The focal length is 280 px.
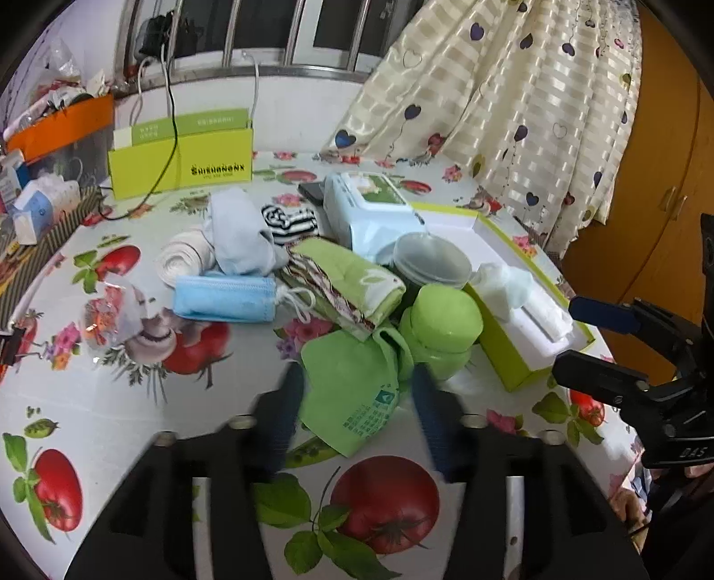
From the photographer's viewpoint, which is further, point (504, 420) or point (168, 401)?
point (504, 420)

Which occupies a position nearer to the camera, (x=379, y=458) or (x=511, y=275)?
(x=379, y=458)

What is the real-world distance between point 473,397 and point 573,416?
0.421ft

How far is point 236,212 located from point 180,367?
0.129 metres

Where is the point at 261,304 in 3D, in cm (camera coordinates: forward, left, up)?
(20.3, 7.2, -0.4)

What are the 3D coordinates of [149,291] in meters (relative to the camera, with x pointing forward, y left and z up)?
(0.211, 0.199, 0.008)

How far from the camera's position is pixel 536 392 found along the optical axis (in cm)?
20.7

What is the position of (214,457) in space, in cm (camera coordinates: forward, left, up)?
(5.9, 3.9, -4.4)

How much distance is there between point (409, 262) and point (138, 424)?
0.772 feet

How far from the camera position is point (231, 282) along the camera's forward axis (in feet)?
0.646

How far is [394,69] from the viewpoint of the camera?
0.448m

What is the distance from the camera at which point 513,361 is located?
0.653 ft

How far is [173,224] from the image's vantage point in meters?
0.295

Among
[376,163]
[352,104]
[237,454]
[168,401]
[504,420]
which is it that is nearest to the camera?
[237,454]

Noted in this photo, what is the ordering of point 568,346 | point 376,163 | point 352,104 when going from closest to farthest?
point 568,346 < point 352,104 < point 376,163

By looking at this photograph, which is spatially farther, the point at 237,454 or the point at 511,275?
the point at 511,275

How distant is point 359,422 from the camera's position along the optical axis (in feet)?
0.532

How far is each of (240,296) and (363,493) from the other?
0.535ft

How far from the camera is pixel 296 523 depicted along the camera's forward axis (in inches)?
4.49

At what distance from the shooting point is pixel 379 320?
0.198 m

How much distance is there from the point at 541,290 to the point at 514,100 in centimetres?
55.2

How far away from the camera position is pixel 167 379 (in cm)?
15.9

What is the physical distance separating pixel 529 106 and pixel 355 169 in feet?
1.951
